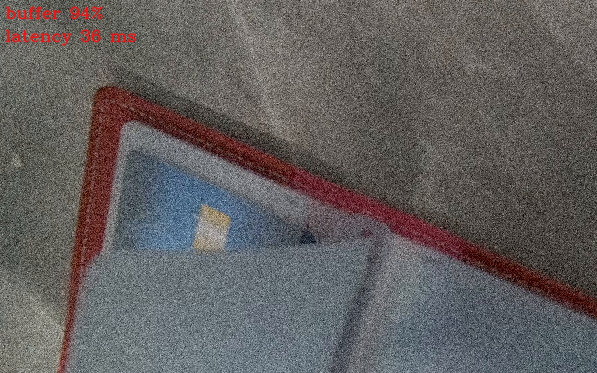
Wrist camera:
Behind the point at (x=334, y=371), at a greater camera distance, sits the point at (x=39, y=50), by 3.6 cm.
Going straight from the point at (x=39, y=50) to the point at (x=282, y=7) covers 7.8 cm.
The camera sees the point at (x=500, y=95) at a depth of 9.5 cm.
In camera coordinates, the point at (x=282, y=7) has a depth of 11.4 cm.
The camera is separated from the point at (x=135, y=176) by 13.7 cm.
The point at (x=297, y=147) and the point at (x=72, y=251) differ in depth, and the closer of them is the point at (x=297, y=147).
